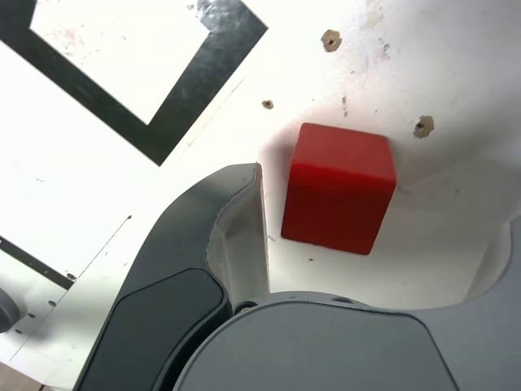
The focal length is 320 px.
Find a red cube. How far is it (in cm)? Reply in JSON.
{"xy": [339, 186], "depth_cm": 11.5}
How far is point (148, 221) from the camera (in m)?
0.21
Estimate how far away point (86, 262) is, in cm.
25.7
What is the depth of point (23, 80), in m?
0.17
